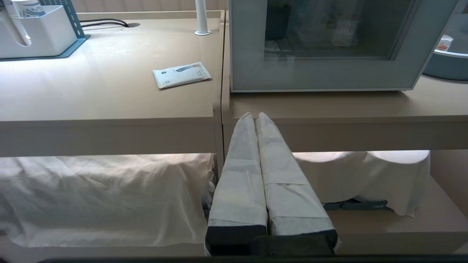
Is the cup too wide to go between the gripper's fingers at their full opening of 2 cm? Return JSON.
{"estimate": true}
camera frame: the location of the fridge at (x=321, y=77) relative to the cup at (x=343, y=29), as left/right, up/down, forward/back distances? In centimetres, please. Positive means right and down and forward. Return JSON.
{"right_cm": -1.7, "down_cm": 7.0, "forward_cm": 5.7}
